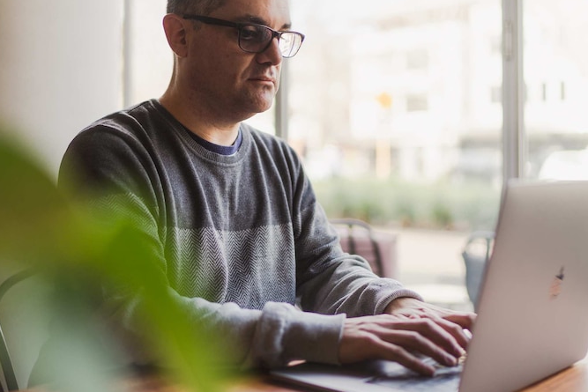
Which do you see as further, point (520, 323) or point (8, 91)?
point (8, 91)

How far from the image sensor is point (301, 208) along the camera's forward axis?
1.67m

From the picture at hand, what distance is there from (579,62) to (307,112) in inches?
49.0

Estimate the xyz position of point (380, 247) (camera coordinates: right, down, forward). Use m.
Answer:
(0.36, 0.22, 2.85)

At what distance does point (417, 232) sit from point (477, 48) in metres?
0.86

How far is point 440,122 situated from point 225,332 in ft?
7.39

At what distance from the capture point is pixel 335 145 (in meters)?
3.29

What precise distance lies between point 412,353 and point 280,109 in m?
2.34

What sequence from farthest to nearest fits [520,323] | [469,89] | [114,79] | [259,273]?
[469,89], [114,79], [259,273], [520,323]

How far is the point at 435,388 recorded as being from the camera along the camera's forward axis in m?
0.87

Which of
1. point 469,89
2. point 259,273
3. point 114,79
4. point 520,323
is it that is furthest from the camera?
point 469,89

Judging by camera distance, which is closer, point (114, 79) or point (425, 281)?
point (114, 79)

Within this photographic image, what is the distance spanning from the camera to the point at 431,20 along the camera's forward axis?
3.00 meters

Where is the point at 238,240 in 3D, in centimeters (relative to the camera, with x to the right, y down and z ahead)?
(-12, 10, 153)

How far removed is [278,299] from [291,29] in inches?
24.8

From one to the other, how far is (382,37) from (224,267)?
6.58 ft

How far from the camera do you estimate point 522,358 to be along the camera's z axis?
88 cm

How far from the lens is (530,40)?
255 centimetres

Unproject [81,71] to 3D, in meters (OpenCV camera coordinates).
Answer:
(-0.65, -0.38, 2.08)

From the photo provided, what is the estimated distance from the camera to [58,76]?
6.62ft

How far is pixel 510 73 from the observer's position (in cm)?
253

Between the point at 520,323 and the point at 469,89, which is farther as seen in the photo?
the point at 469,89

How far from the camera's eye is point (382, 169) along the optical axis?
10.4ft
